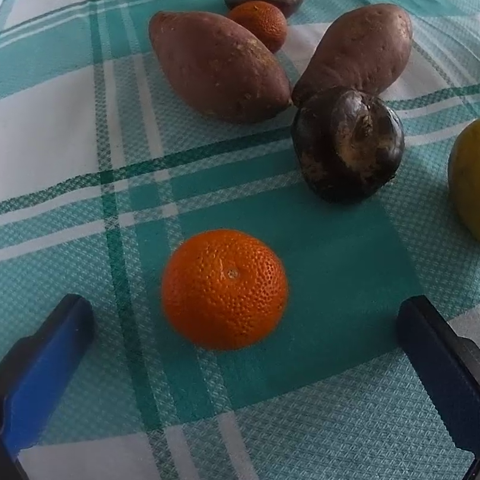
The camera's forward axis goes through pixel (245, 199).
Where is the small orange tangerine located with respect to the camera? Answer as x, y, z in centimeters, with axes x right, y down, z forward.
(-0.4, 2.4, 9.0)
